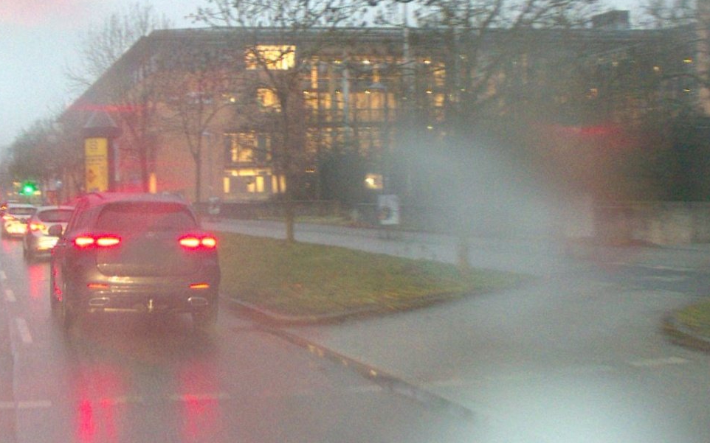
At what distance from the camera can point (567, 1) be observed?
22093 millimetres

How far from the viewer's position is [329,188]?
7218 centimetres

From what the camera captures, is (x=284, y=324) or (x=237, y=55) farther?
(x=237, y=55)

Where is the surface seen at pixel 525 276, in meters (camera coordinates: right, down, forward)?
(2.98, 0.91, 21.27)

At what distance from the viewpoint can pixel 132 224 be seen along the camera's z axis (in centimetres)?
1323

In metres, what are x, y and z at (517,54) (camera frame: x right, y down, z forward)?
(2.68, -2.66, 20.13)

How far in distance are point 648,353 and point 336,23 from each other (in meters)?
21.0

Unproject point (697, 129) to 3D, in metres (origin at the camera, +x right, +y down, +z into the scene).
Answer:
(9.61, -2.48, 34.59)

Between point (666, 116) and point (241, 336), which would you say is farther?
point (666, 116)

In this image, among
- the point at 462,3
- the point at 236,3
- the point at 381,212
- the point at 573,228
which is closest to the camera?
the point at 462,3

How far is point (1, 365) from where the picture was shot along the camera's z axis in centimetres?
1146

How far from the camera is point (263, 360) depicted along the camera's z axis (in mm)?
13383

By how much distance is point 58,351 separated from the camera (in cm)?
1288

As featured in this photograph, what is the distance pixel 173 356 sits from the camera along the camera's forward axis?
1321 centimetres

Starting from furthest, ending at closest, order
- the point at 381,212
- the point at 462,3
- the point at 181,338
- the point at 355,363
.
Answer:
1. the point at 381,212
2. the point at 462,3
3. the point at 181,338
4. the point at 355,363

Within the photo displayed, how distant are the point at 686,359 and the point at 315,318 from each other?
524cm

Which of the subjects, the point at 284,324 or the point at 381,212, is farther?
the point at 381,212

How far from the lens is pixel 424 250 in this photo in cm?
2180

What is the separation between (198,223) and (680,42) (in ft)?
78.3

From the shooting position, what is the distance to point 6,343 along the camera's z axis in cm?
1314

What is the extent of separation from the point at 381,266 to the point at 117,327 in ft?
36.8

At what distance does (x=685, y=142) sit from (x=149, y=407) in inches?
966

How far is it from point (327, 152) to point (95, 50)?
13.9m
